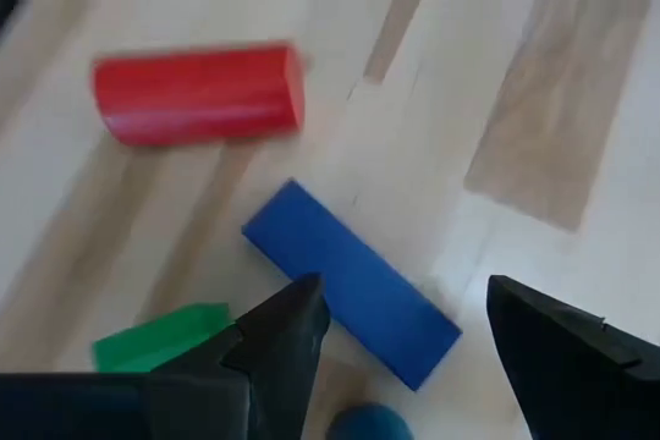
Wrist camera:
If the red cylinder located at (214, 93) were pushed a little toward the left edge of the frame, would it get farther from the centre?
yes

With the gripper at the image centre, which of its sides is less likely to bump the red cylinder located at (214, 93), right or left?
right

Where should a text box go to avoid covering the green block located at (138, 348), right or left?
right

